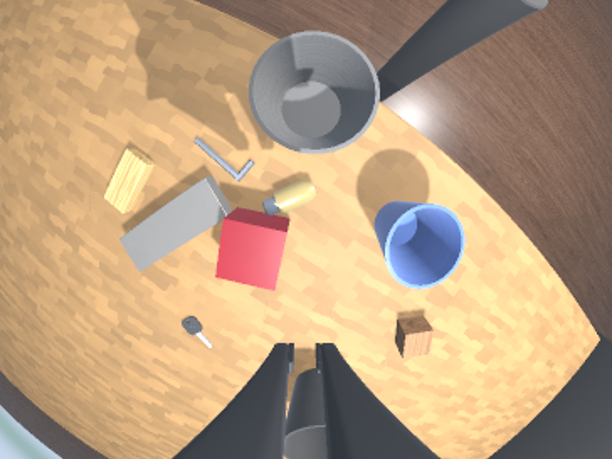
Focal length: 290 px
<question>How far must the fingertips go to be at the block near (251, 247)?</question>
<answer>12.5cm</answer>
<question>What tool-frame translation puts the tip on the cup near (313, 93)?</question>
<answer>right: 0.8cm, up: 14.6cm, forward: 16.0cm</answer>
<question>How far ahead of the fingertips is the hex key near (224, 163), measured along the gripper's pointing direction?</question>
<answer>16.1cm</answer>
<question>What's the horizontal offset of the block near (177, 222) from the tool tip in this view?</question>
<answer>left: 11.9cm</answer>
